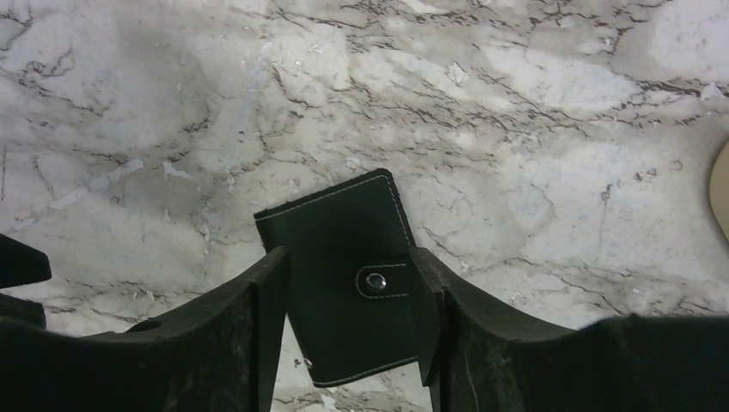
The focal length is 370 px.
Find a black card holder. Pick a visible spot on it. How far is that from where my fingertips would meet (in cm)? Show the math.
Where the fingertips would meet: pixel (350, 254), depth ≈ 14.9 cm
Black card holder: pixel (342, 232), depth ≈ 19.5 cm
Ahead = object depth - fingertip depth = 19.5 - 14.9 = 4.6 cm
Right of the fingertips ≈ -0.6 cm
Down from the fingertips ≈ -0.6 cm
Straight-line distance = √(ahead² + right² + down²) = √(4.6² + (-0.6)² + (-0.6)²) = 4.7 cm
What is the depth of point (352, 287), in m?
0.199
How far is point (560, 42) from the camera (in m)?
0.179
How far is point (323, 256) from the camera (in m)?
0.198
